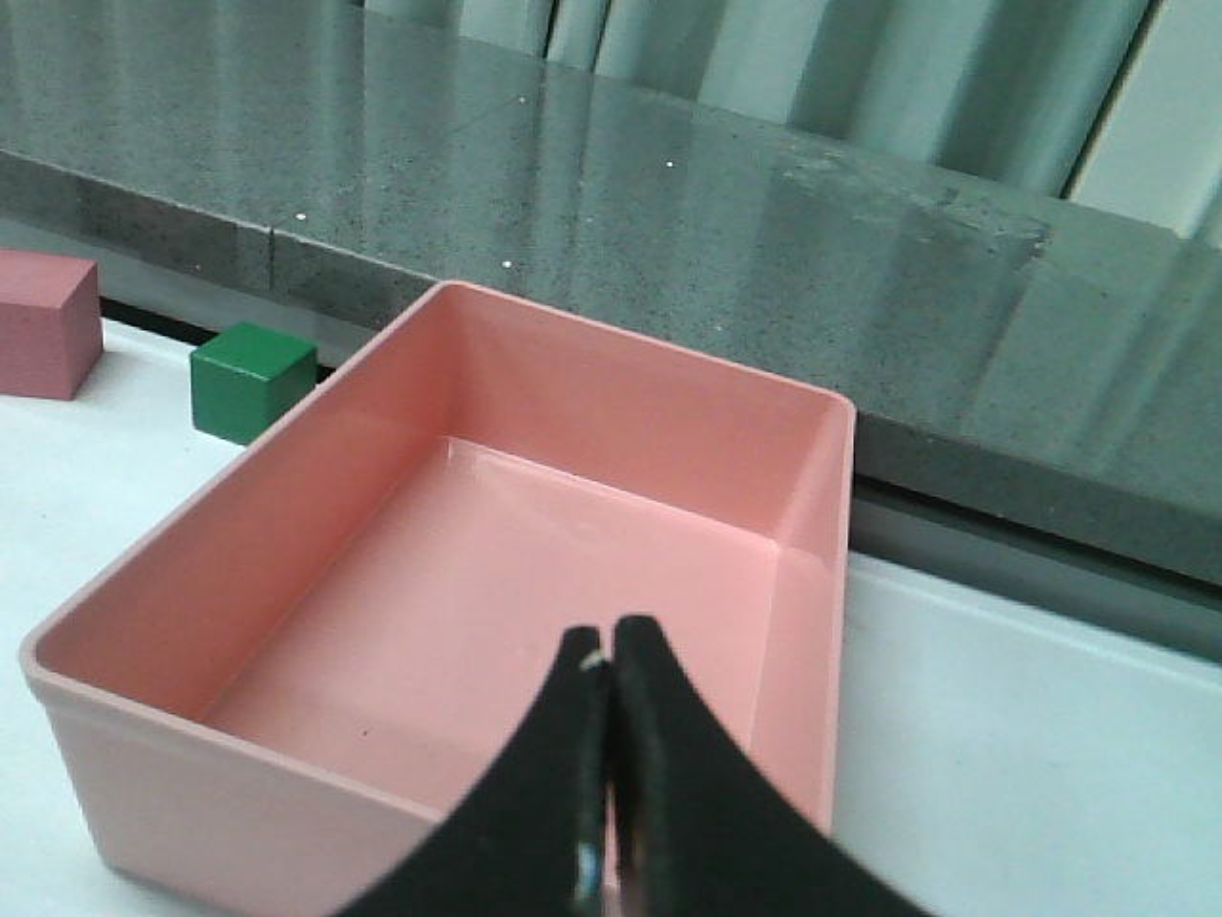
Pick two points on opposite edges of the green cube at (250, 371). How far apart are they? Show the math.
Physical size ≈ 6.6 cm
Edges: (229, 440), (264, 329)
Size in pixels = √((264 − 229)² + (440 − 329)²) = 116 px
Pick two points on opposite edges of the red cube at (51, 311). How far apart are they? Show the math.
Physical size ≈ 8.0 cm
Edges: (51, 255), (51, 396)
Size in pixels = 396 − 255 = 141 px
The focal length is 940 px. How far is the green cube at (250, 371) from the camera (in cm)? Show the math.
Depth = focal length × physical size ÷ size in pixels = 940 × 6.6 ÷ 116 = 53.5 cm
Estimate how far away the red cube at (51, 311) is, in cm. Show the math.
Depth = focal length × physical size ÷ size in pixels = 940 × 8.0 ÷ 141 = 53.3 cm
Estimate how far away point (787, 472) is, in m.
0.53
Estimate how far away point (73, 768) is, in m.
0.29
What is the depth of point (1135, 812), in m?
0.44
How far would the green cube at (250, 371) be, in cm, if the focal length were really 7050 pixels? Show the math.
Depth = focal length × physical size ÷ size in pixels = 7050 × 6.6 ÷ 116 = 401.1 cm
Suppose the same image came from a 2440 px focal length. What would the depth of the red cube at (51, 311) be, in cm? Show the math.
Depth = focal length × physical size ÷ size in pixels = 2440 × 8.0 ÷ 141 = 138.4 cm
